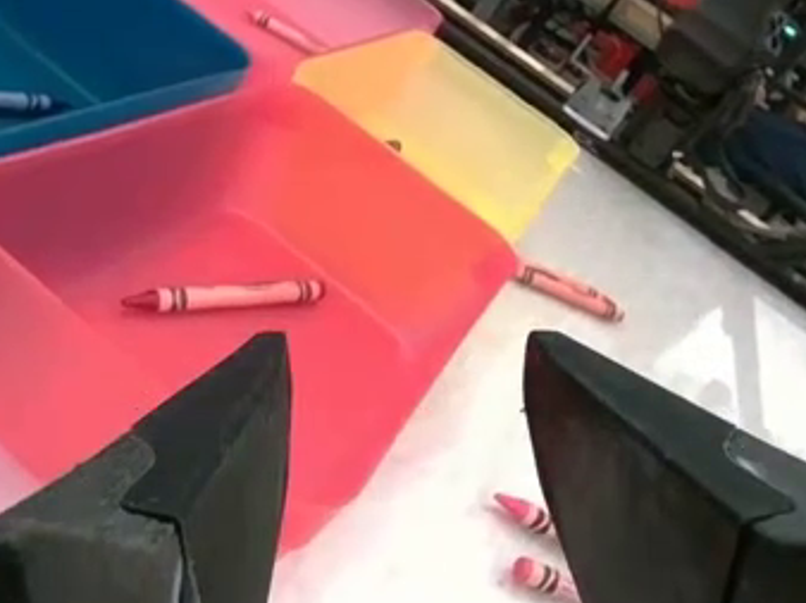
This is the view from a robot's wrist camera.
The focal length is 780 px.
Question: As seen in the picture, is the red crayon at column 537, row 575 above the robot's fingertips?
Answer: no

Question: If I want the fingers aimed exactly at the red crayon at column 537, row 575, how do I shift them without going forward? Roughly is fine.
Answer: 6 cm to the right; 16 cm down

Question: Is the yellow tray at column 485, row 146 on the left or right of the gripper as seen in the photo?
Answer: right

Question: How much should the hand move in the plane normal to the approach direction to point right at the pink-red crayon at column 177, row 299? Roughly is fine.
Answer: 7 cm to the left; 7 cm down

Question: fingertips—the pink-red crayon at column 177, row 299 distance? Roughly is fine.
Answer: 20 cm

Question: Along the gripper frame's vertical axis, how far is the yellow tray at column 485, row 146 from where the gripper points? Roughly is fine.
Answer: 6 cm down

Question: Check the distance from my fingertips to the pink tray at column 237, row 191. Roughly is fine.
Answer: 26 cm

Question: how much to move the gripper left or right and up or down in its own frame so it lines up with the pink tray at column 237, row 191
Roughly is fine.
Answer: 6 cm to the left; 5 cm down

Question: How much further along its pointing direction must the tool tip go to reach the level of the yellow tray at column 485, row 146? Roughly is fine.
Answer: 41 cm

